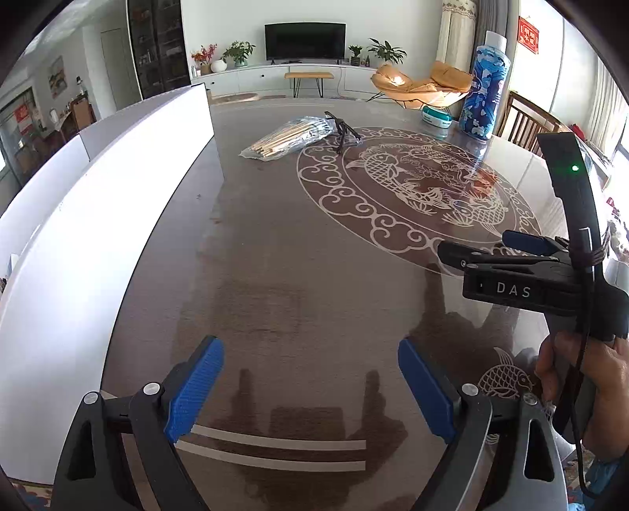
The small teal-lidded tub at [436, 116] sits 395 millimeters from the camera.
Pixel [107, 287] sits 141 millimeters from the camera.
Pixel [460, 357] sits 139 millimeters from the camera.
